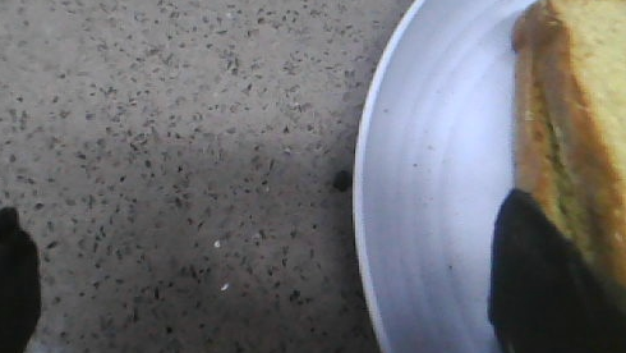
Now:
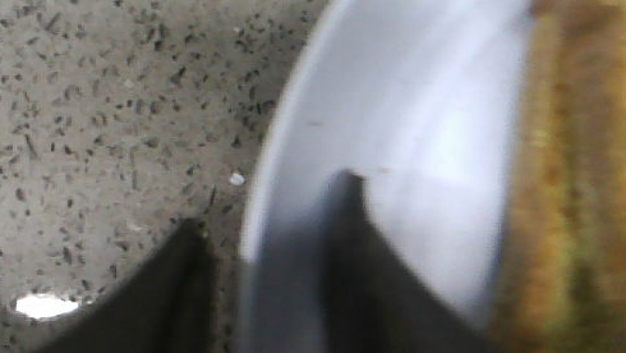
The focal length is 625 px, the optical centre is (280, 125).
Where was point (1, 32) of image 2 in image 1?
[137, 64]
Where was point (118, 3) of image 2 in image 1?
[209, 44]
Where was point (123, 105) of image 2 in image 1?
[214, 106]
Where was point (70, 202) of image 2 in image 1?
[182, 166]
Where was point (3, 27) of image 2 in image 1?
[138, 61]
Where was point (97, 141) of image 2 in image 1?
[198, 128]
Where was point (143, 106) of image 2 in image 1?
[227, 106]
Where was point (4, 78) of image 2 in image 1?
[139, 91]
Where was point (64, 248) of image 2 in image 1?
[178, 195]
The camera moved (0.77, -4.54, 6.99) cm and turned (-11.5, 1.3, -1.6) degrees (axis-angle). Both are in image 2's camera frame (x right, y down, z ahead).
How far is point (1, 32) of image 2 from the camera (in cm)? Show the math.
Match in image 1: (137, 64)
Lens distortion: small
With the camera's turn undone = (137, 64) rotated by (11.5, -1.3, 1.6) degrees = (119, -72)
Parallax in x = 119 - 1 = 118 px
Pixels from centre = 119 - 280 = -161 px
Depth = (focal length * move right - pixels from centre * move ahead) / parallax = (625 * 0.77 - (-161) * 6.99) / 118 = (481.25 - (-1125.39)) / 118 = 1606.64 / 118 = 13.6 cm
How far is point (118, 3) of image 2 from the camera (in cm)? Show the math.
Match in image 1: (209, 44)
Lens distortion: small
With the camera's turn undone = (209, 44) rotated by (11.5, -1.3, 1.6) degrees = (195, -92)
Parallax in y = -92 - 3 = -95 px
Pixels from centre = -92 - 125 = -217 px
Depth = (focal length * move down - pixels from centre * move ahead) / parallax = (625 * (-4.54) - (-217) * 6.99) / (-95) = (-2837.5 - (-1516.83)) / (-95) = -1320.67 / (-95) = 13.9 cm
